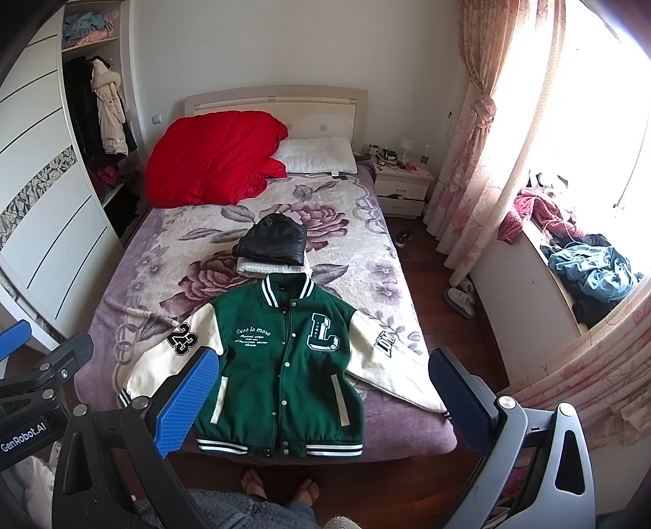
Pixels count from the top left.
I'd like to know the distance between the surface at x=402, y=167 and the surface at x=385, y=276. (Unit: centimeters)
113 cm
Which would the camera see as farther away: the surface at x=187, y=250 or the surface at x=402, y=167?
the surface at x=402, y=167
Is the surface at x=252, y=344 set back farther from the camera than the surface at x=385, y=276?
no
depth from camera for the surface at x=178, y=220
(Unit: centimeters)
118 cm
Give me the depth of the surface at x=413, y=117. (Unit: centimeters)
163 cm
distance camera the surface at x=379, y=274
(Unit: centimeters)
104 cm
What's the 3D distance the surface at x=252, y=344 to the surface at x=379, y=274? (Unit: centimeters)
58 cm
